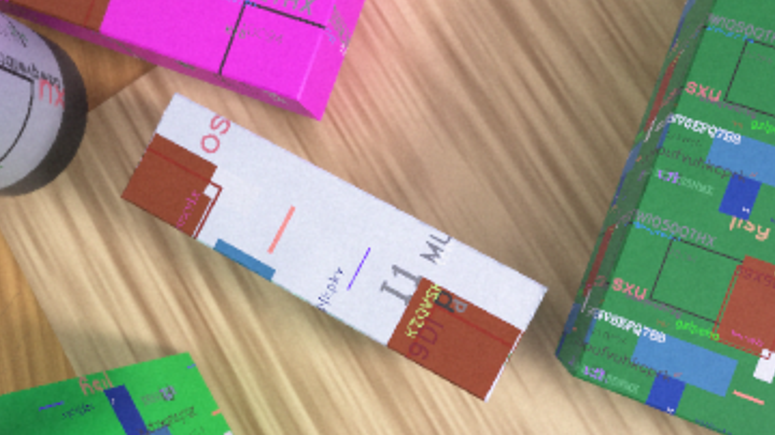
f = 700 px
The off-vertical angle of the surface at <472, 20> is 90°.
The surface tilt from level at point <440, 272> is 0°.
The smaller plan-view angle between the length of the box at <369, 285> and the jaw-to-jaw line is 28°.
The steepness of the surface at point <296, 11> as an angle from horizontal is 0°.
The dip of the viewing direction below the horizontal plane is 80°.
